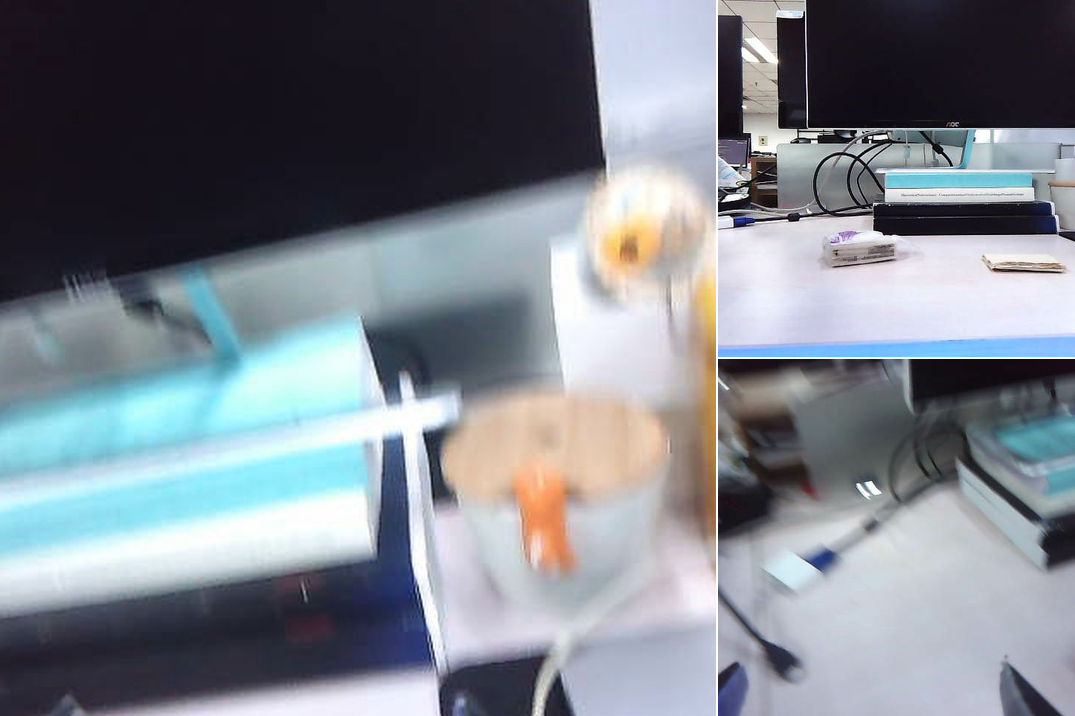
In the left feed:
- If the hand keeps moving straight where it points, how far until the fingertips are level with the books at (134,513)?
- ~24.4 centimetres
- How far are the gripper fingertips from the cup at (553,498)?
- ~25.0 centimetres
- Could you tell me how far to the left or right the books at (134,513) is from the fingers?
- 10.5 centimetres to the left
